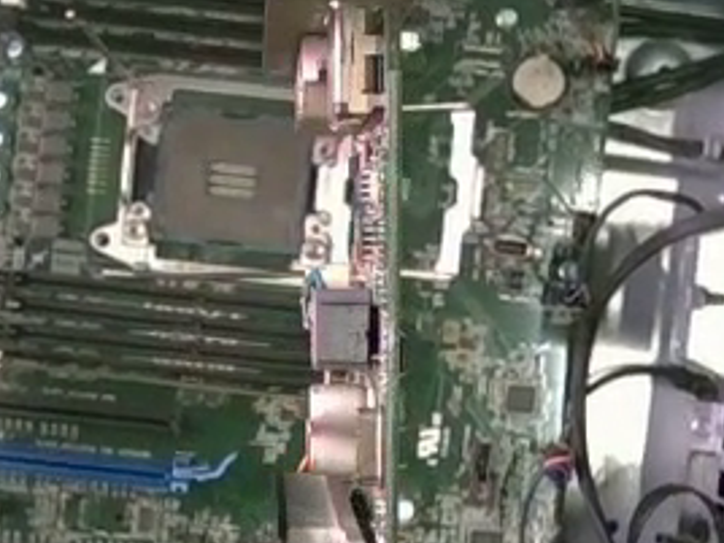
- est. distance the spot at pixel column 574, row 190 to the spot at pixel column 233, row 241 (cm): 13.4
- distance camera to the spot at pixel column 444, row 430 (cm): 41.8
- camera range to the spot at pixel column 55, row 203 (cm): 40.3
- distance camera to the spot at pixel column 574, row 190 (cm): 42.5
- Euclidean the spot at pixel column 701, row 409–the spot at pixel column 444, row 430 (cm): 10.8
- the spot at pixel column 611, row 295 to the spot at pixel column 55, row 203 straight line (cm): 21.2
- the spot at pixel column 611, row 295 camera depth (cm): 40.0
